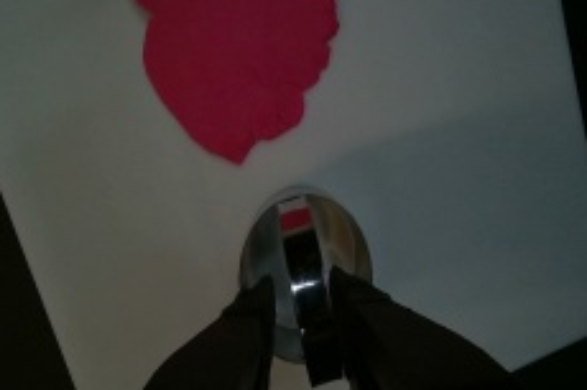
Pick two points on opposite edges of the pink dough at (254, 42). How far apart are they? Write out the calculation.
Real size ≈ 8.0 cm
Edge pixels: (146, 42), (327, 42)
Size in pixels = 327 - 146 = 181 px
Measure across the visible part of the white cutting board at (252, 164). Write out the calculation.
Real size ≈ 26.7 cm
Edge pixels: (11, 208), (576, 106)
Size in pixels = √((576 - 11)² + (208 - 106)²) = 574 px
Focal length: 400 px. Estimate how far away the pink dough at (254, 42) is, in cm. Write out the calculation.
Distance from the camera = focal length × real size / size in pixels = 400 × 8.0 / 181 = 17.7 cm
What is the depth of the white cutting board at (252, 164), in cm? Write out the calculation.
Distance from the camera = focal length × real size / size in pixels = 400 × 26.7 / 574 = 18.6 cm
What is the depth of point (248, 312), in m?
0.112
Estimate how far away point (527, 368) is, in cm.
20.5
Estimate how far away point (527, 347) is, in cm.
20.3
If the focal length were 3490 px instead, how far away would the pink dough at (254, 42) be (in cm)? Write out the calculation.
Distance from the camera = focal length × real size / size in pixels = 3490 × 8.0 / 181 = 154.3 cm
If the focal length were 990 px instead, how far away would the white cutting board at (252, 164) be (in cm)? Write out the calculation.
Distance from the camera = focal length × real size / size in pixels = 990 × 26.7 / 574 = 46.1 cm
